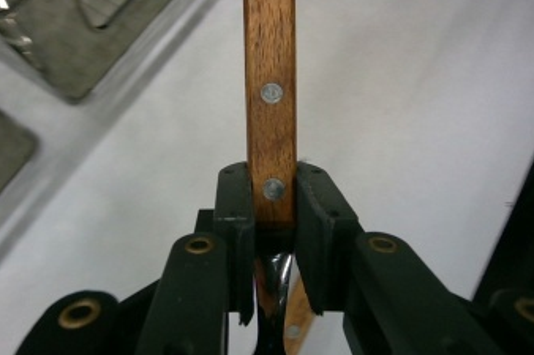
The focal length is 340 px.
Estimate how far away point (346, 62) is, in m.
0.218
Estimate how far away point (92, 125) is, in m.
0.201
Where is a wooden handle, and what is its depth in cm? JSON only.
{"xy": [280, 68], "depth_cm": 8.1}
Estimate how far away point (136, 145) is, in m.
0.199
